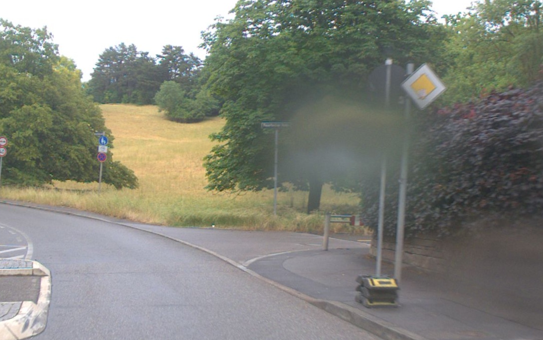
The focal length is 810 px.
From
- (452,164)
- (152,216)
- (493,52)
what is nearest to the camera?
(452,164)

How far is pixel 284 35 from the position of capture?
32.5 m

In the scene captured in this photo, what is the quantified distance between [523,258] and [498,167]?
1293 millimetres

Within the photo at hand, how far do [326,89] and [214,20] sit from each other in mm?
7925

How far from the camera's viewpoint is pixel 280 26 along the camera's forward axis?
38.5m

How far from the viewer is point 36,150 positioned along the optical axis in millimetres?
54811

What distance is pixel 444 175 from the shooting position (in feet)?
44.7

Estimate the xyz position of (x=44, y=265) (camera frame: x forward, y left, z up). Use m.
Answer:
(14.53, 4.13, -1.65)

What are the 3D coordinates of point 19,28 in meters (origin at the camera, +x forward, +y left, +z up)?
(59.13, 18.45, 9.87)

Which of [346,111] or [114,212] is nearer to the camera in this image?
[346,111]

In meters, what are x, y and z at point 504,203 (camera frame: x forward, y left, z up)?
(11.64, -3.36, -0.46)

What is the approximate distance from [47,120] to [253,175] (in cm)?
2557

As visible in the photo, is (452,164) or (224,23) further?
(224,23)

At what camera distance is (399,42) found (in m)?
37.8

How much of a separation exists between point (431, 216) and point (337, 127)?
18626 millimetres

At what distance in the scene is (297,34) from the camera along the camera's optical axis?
3621 cm

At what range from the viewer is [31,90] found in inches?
2318

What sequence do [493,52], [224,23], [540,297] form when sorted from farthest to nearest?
[493,52], [224,23], [540,297]

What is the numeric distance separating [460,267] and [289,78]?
64.8 feet

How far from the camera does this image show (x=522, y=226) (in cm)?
1090

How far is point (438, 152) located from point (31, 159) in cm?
4473

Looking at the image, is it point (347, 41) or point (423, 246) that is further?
point (347, 41)

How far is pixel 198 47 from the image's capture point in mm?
37160
